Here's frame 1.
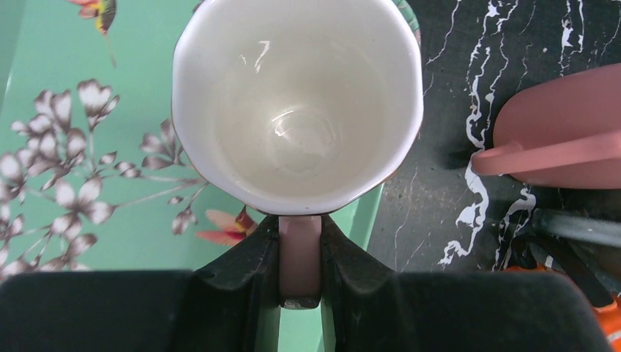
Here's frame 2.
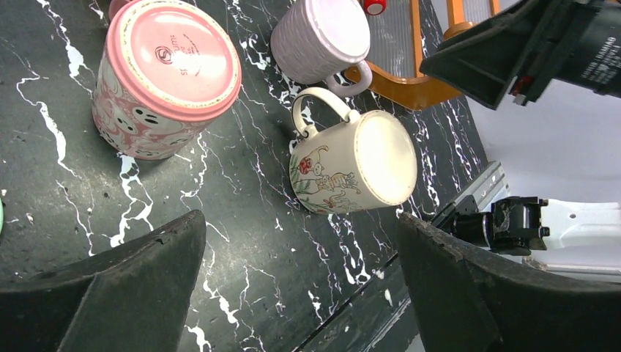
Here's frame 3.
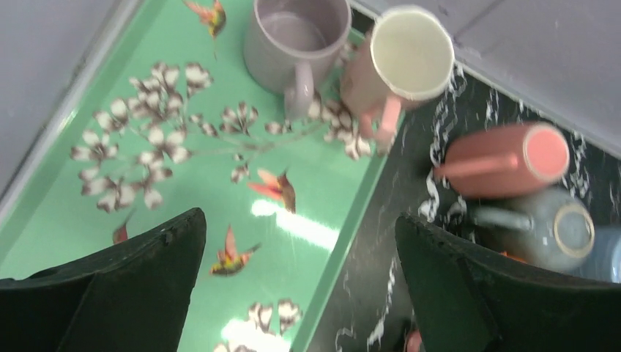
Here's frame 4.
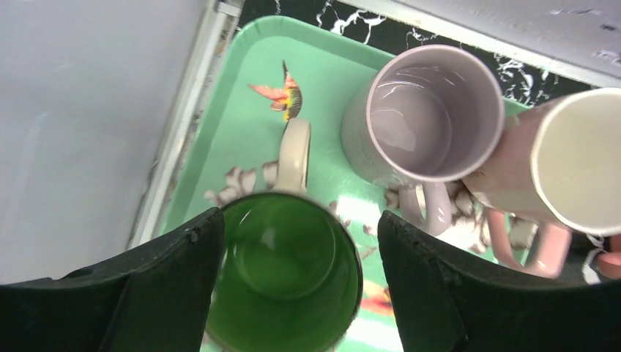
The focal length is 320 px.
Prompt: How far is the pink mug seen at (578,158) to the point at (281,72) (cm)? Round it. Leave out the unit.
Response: 23

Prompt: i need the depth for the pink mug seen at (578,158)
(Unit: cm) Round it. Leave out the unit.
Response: 19

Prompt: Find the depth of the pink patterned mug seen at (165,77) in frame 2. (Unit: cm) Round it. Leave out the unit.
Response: 19

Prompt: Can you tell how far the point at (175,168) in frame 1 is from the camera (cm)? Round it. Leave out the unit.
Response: 24

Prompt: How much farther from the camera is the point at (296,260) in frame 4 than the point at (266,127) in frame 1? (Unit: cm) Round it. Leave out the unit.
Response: 10

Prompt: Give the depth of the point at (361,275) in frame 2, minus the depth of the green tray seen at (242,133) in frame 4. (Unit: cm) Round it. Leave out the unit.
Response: 14

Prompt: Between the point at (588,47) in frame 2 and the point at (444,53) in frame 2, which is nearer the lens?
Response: point at (588,47) in frame 2

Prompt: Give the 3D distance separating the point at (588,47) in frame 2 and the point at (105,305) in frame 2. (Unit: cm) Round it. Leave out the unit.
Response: 31

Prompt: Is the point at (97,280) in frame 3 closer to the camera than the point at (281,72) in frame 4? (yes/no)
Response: yes

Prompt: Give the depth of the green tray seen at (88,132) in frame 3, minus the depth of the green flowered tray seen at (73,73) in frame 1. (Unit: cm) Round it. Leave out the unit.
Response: 7

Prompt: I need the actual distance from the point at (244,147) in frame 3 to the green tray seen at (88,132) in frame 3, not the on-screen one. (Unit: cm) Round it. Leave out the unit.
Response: 16

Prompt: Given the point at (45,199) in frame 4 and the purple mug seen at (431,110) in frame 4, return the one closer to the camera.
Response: point at (45,199) in frame 4

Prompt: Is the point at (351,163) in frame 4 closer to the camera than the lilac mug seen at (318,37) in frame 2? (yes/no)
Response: yes

